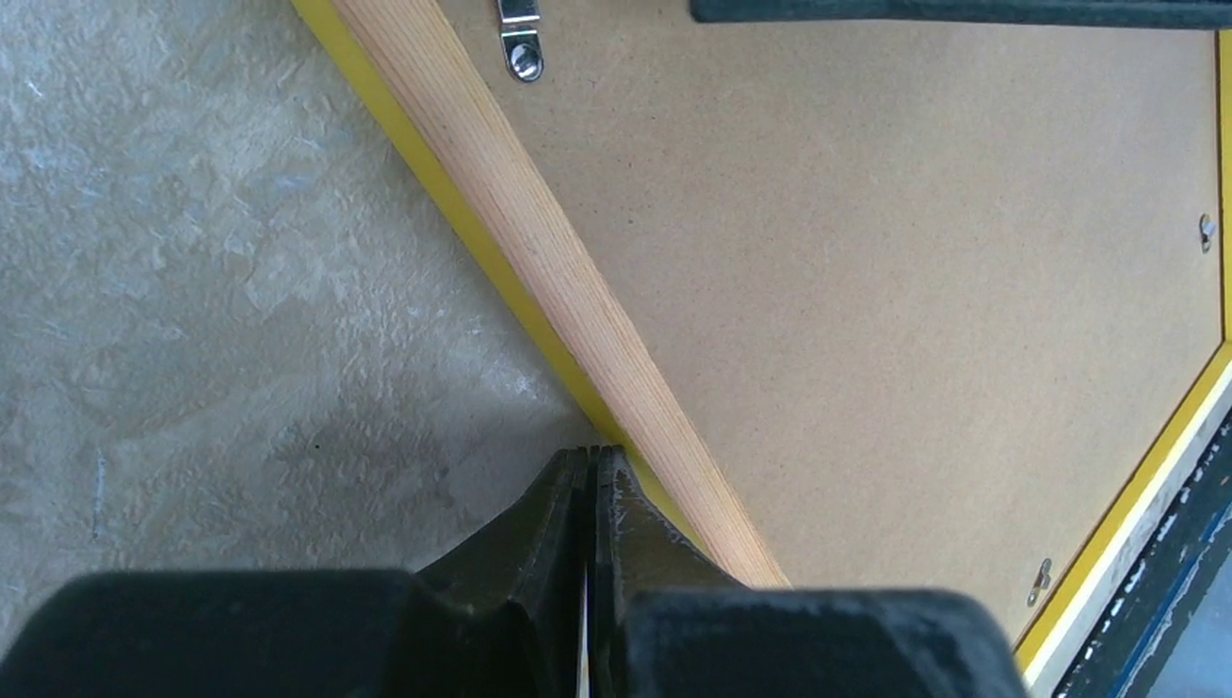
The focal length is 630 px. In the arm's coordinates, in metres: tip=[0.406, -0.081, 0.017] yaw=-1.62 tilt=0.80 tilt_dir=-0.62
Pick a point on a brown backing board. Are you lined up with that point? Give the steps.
Brown backing board: at (884, 204)
Going straight down, the gripper lands at: (579, 451)
Offset right in the image ~ 0.108 m
Offset up in the image ~ 0.063 m
Image right, in the arm's axes = (cos(yaw), sin(yaw)) = (cos(-1.62), sin(-1.62)) = (-0.049, -0.999)
Image up, in the arm's axes = (-sin(yaw), cos(yaw)) = (0.999, -0.049)
Move = offset right * image right + offset up * image up = 0.108 * (-0.049, -0.999) + 0.063 * (0.999, -0.049) = (0.058, -0.111) m
Goal = tip + move = (0.406, -0.081) + (0.058, -0.111) = (0.464, -0.192) m
Distance to move = sqrt(0.058**2 + (-0.111)**2) = 0.125 m
Lined up (within 0.02 m)? 0.125 >= 0.02, so no
